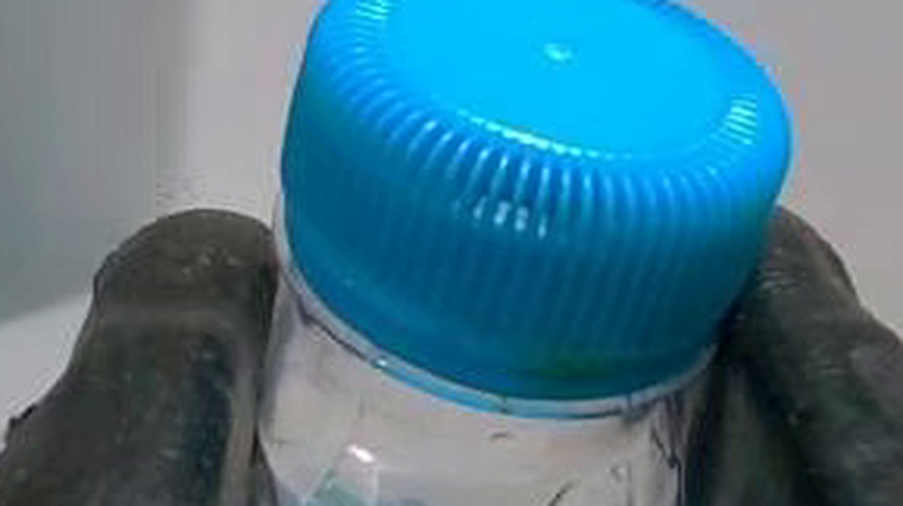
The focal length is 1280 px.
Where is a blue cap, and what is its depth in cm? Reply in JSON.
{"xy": [538, 176], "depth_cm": 6.8}
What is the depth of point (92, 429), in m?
0.066
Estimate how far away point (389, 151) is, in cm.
7.0
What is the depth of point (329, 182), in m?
0.074
